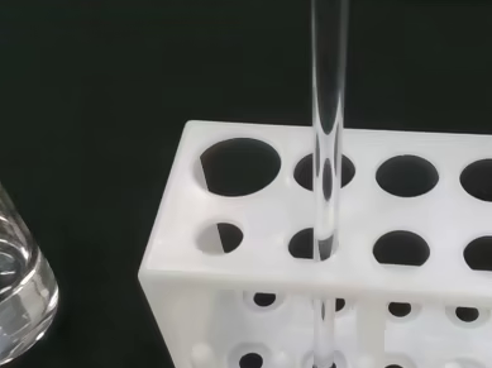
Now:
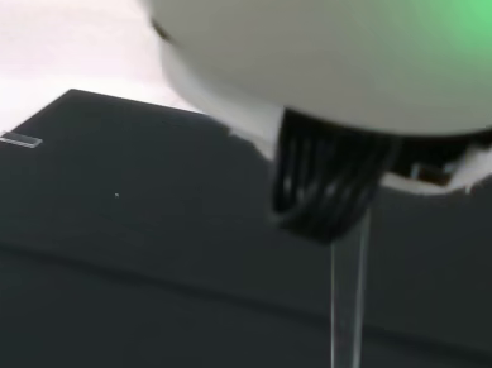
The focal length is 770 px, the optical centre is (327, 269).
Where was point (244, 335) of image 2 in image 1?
[85, 20]
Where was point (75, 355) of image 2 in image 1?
out of view
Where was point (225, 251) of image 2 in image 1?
out of view
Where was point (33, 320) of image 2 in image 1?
out of view
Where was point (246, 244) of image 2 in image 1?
out of view
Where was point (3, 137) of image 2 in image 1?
out of view
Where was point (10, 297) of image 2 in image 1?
out of view
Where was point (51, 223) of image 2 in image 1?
out of view
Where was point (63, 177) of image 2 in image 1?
out of view
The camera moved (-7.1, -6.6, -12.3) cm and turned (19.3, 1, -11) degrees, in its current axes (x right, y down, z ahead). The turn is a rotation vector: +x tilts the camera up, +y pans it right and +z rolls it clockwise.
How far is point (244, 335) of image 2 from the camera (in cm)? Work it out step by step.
In image 1: (85, 20)
Lens distortion: small
With the camera's turn undone = (85, 20) rotated by (-19.3, -1, 11) degrees = (110, 245)
Shift in x = 110 − 244 = -134 px
Pixels from centre = 110 − 327 = -217 px
Depth = (focal length × move right − pixels from centre × move ahead) ÷ shift = (770 × (-7.1) − (-217) × (-12.3)) ÷ (-134) = (-5467 − 2669.1) ÷ (-134) = -8136.1 ÷ (-134) = 60.7 cm
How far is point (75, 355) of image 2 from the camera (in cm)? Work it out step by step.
In image 1: out of view, so can't triangulate
Estimated depth ≈ 57.5 cm
